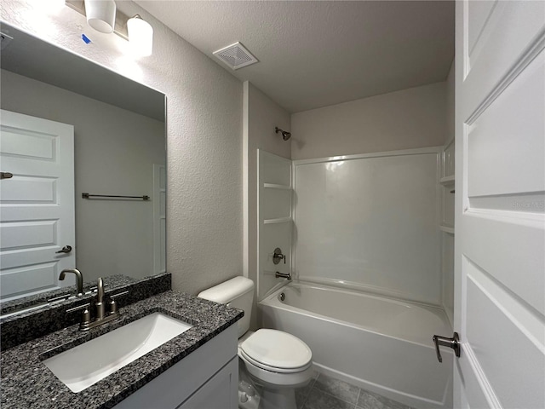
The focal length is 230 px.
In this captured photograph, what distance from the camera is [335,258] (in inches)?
97.0

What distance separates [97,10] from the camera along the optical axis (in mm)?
957

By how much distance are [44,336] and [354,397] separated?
186cm

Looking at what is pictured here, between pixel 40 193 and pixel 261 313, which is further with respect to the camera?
pixel 261 313

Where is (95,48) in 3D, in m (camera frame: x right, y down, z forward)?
(-0.84, -0.74, 1.08)

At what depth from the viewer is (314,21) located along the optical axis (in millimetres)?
1330

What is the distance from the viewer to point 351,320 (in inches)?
87.9

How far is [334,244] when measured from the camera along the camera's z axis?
247 cm

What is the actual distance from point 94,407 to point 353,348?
5.41 feet

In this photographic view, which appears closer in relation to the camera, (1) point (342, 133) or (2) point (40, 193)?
(2) point (40, 193)

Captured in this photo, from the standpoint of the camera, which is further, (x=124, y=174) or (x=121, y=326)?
(x=124, y=174)

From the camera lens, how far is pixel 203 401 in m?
0.91

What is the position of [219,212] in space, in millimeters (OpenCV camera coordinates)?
(-413, 63, 1752)

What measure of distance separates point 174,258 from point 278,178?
1.37 meters

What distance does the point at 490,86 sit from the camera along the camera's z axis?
0.50 metres

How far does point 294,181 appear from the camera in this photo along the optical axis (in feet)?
8.86

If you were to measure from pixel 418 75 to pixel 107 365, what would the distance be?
9.06 ft

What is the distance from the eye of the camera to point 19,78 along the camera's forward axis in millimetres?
875

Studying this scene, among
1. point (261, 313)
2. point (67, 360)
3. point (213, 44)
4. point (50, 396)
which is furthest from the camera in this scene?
point (261, 313)

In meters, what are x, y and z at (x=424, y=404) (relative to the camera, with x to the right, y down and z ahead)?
(1.01, 1.32, 1.50)

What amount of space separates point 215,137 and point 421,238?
6.58ft

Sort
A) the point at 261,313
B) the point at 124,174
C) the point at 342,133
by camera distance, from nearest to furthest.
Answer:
the point at 124,174 → the point at 261,313 → the point at 342,133

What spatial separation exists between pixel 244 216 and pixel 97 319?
120cm
